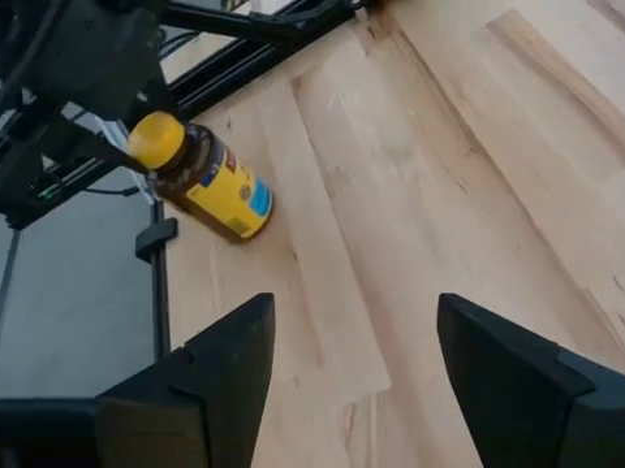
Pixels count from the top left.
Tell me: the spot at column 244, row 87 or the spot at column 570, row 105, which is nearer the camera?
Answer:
spot at column 570, row 105
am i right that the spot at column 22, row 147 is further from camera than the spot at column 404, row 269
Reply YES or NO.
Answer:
NO.
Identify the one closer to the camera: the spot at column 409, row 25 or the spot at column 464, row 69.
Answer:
spot at column 464, row 69
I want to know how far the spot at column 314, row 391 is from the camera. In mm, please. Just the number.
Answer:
321
